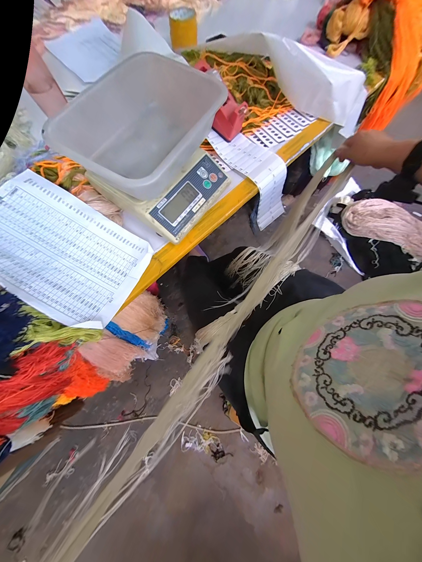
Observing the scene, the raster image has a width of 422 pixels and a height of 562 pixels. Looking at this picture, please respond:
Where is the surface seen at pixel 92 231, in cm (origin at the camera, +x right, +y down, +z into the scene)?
(-23.6, -9.8, 37.0)

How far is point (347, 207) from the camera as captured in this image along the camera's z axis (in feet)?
3.407

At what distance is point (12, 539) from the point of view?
66.6 centimetres

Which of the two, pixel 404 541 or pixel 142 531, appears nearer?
pixel 404 541

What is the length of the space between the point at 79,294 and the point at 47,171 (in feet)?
0.884

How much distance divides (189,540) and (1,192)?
50.92 inches

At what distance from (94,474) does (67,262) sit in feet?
3.167

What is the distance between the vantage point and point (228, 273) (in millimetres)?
648

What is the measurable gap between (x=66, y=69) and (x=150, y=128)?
21.33 inches

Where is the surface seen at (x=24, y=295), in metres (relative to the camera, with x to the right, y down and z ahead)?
(-0.288, 0.023, 0.289)

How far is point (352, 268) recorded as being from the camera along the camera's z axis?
1057mm

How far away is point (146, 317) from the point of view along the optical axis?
0.556 meters

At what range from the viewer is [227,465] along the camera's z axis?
2.530ft

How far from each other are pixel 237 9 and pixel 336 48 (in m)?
0.529

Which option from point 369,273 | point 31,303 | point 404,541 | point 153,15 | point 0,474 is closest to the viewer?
point 404,541

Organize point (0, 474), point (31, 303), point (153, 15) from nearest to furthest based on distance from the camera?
point (31, 303)
point (0, 474)
point (153, 15)

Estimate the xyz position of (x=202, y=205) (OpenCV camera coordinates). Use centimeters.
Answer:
(-1.9, -15.8, 39.2)

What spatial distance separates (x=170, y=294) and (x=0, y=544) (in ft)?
3.469

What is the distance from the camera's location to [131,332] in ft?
1.787

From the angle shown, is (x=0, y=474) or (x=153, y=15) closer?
(x=0, y=474)

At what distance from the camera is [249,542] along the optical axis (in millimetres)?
714

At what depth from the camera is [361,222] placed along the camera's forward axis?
39.96 inches
